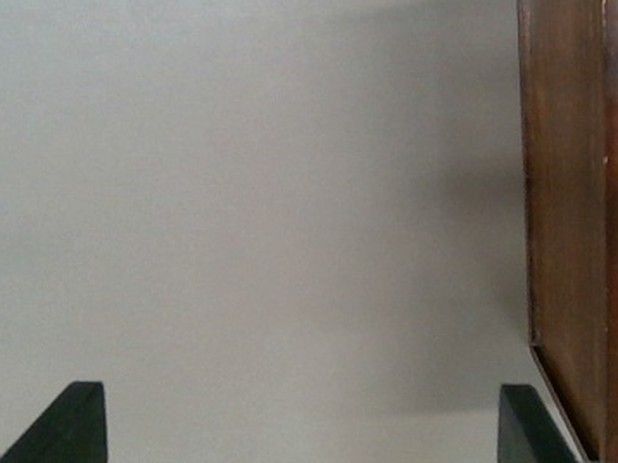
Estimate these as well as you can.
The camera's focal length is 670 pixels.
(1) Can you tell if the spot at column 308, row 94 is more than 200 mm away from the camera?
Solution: Yes
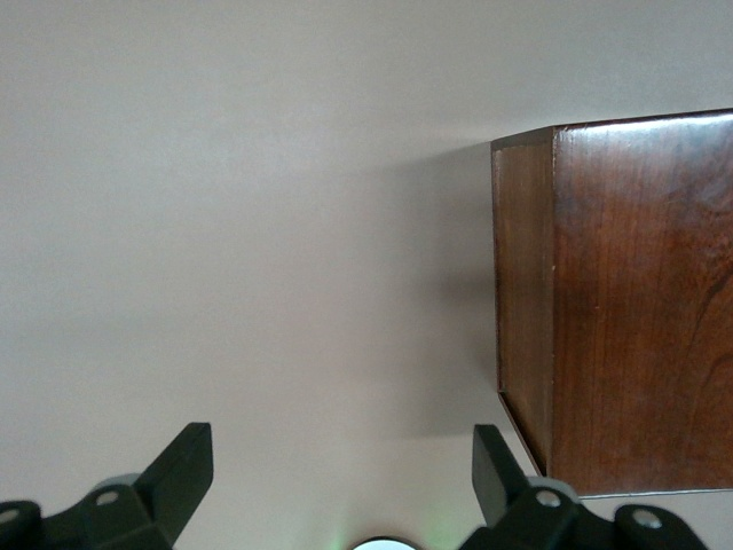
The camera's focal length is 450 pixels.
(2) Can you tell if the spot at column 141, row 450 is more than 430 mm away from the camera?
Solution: Yes
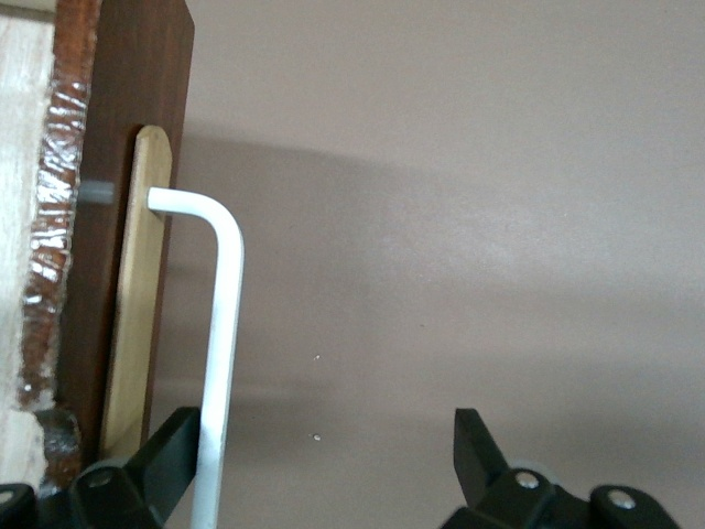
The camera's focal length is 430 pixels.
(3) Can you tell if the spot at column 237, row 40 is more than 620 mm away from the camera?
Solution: No
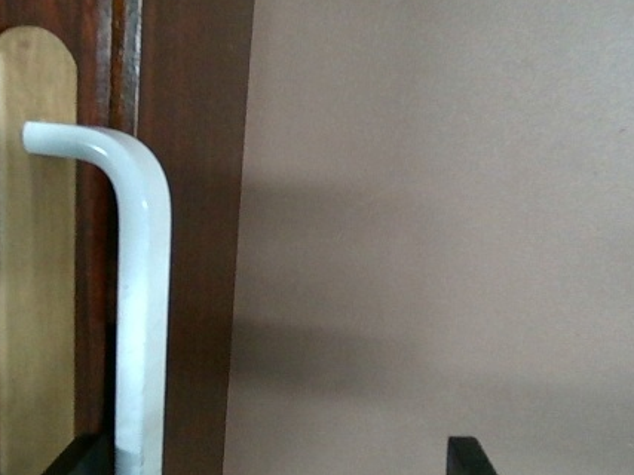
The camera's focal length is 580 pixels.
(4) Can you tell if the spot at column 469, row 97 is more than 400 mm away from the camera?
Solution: No
